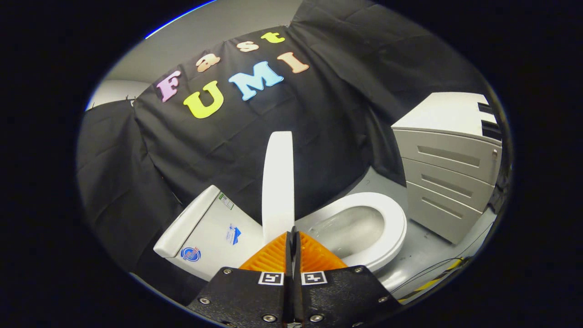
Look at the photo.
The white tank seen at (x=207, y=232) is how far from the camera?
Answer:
Around 293 mm.
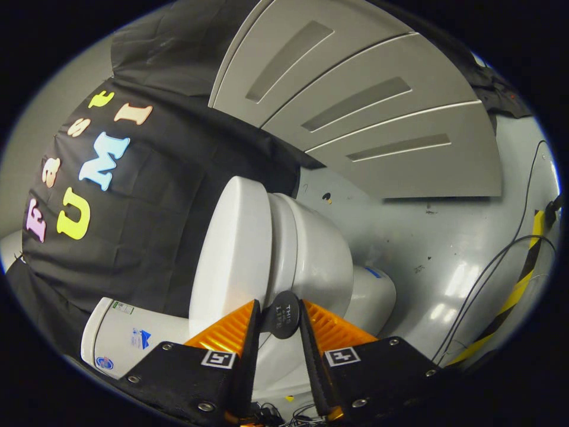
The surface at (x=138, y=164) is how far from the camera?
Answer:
Around 779 mm.
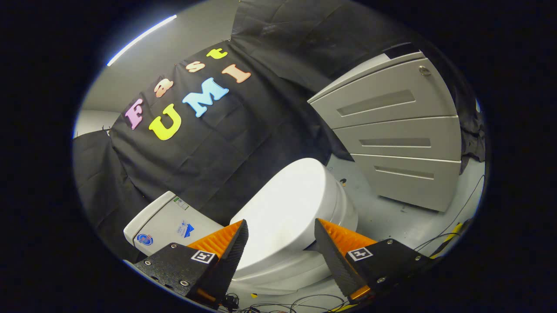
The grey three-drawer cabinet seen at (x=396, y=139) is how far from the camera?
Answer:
Around 251 mm.
